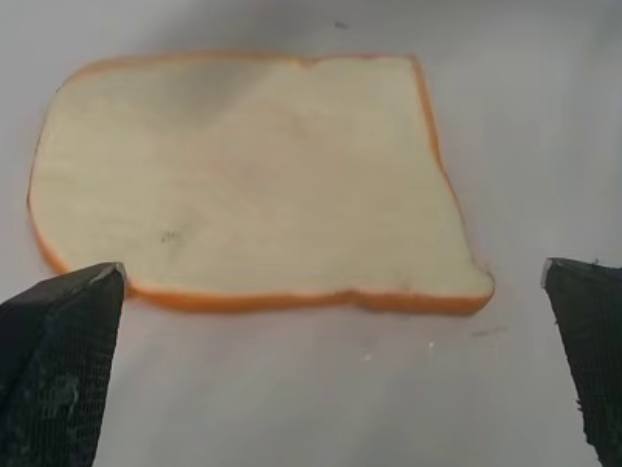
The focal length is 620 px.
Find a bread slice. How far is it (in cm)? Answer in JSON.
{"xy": [253, 185], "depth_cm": 19.7}
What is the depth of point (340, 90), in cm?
22.7
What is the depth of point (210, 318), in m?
0.177
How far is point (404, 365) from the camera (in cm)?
17.5
